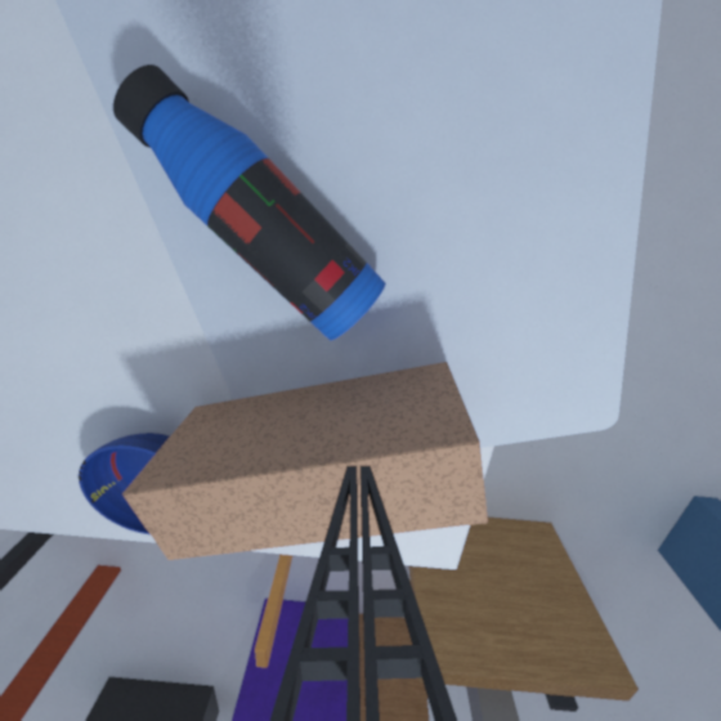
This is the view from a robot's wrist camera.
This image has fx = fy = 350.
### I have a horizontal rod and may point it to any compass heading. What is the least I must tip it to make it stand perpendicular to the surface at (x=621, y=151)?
90 deg.

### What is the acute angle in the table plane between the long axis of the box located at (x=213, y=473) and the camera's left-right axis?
13 deg.

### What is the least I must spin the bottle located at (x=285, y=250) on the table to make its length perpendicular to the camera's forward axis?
46 deg.

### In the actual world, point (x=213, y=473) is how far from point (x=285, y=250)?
0.118 m.

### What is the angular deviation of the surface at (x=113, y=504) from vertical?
15 deg.

